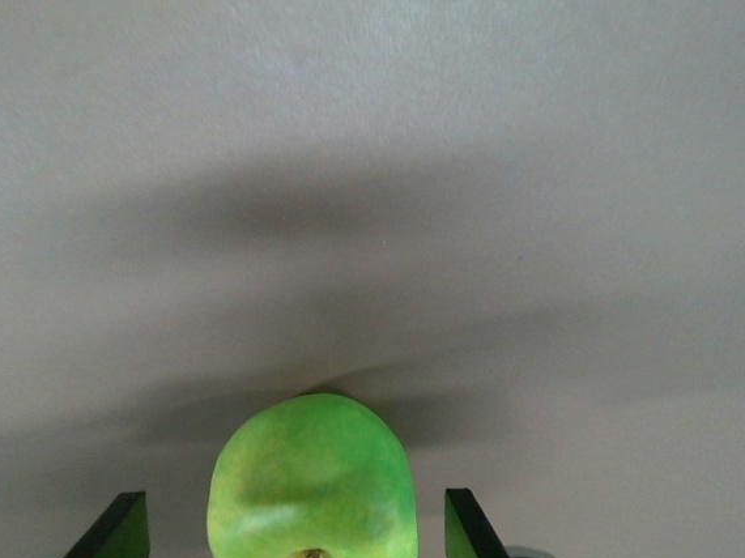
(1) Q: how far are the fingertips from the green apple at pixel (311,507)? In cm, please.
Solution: 0.6
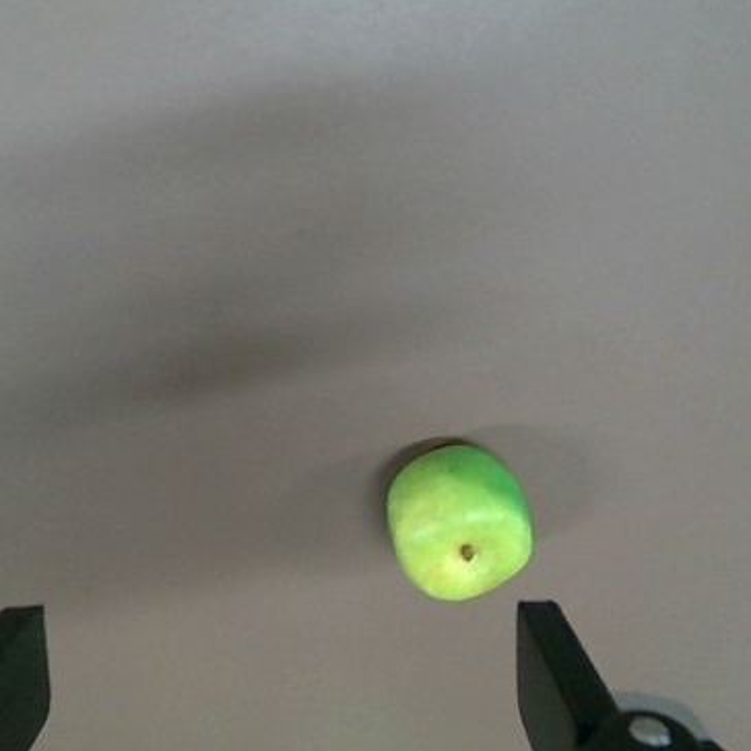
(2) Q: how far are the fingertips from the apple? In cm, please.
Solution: 26.8
